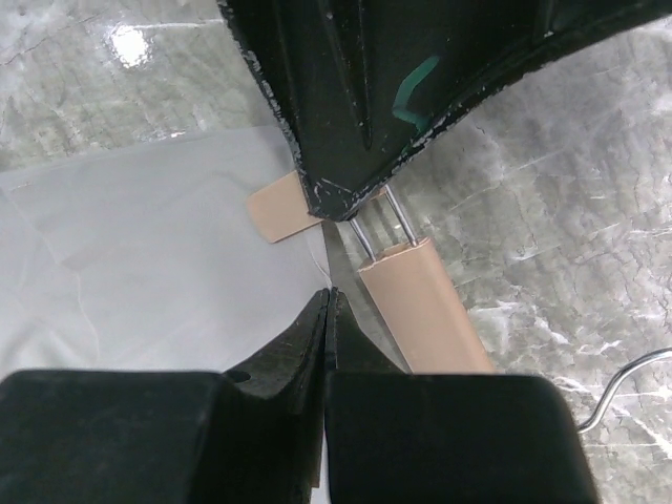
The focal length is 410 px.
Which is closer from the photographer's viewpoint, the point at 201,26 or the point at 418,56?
the point at 418,56

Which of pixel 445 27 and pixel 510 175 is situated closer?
pixel 445 27

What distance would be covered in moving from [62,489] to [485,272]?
6.58 inches

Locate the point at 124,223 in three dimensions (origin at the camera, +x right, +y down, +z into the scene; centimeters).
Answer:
(-8.8, -1.1, 16.5)

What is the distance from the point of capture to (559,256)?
0.576 feet

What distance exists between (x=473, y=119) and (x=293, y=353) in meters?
0.124

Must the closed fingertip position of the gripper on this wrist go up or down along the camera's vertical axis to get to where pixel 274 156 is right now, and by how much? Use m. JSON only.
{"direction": "up", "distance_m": 0.055}

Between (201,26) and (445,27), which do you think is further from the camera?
(201,26)

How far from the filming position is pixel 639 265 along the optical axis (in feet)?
0.583

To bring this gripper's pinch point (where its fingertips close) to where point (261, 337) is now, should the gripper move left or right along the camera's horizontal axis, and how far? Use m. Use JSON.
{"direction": "left", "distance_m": 0.029}

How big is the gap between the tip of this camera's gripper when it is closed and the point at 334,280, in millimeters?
24

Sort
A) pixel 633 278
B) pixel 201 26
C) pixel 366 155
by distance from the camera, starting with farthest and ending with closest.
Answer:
1. pixel 633 278
2. pixel 201 26
3. pixel 366 155

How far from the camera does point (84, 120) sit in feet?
0.522

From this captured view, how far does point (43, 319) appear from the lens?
16.9cm

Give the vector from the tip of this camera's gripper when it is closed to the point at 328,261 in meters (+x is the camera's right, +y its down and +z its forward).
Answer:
(-0.001, -0.013, 0.022)

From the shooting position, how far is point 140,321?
17.1 centimetres

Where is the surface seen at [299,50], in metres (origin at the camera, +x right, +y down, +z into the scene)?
(-0.010, -0.046, 0.096)

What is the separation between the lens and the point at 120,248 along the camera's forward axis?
0.166m

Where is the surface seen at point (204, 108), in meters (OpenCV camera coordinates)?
(-0.054, -0.055, 0.160)

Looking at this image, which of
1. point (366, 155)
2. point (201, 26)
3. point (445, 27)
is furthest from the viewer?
point (201, 26)

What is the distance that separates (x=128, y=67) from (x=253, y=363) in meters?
0.135

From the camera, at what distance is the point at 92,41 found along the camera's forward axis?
0.155 m

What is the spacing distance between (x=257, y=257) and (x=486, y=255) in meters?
0.096

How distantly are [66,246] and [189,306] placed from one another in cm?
5.4

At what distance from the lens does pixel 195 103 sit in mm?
160

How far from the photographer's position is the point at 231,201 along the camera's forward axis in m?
0.166

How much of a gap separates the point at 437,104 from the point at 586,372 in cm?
15.5
